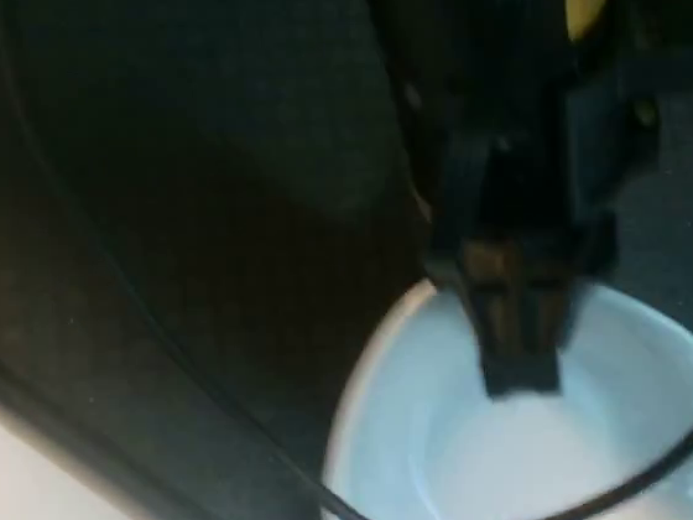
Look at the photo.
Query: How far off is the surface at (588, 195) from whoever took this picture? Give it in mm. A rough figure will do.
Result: approx. 259 mm
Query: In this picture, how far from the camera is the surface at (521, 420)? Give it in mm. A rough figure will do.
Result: approx. 383 mm
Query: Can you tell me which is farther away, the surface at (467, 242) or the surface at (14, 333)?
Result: the surface at (14, 333)
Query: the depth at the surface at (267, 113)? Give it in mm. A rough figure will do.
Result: approx. 415 mm
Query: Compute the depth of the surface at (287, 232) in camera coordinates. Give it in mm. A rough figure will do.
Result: approx. 405 mm
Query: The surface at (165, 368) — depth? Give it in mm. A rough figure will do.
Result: approx. 387 mm
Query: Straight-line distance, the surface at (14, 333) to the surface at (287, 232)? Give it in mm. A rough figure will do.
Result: approx. 98 mm
